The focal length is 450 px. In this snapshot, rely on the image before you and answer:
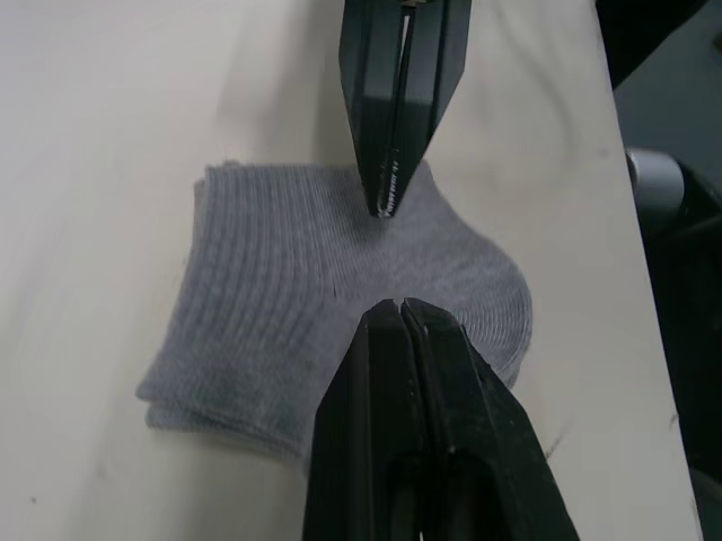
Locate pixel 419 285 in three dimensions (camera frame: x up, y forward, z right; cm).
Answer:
(-0.5, 13.6, 1.8)

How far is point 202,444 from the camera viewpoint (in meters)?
0.115

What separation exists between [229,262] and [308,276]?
2.5 cm

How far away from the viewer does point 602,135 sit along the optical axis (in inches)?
7.36

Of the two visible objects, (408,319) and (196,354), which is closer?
(408,319)

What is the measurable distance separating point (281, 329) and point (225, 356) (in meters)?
0.017

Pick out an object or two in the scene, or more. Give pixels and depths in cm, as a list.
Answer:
- sock (281, 293): 13.1 cm

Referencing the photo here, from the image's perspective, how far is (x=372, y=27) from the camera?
12.1cm

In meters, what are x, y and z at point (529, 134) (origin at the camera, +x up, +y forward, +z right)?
(0.056, 0.184, 0.070)

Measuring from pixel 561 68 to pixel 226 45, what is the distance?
0.159 metres

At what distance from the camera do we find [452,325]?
7.9 cm

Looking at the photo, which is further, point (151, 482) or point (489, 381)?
point (151, 482)

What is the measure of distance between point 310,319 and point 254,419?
31mm

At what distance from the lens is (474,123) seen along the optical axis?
184mm

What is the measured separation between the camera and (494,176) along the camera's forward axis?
0.170 meters

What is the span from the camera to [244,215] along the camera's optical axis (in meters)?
0.147

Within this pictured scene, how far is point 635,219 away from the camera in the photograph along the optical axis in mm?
166

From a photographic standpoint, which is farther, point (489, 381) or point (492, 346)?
point (492, 346)
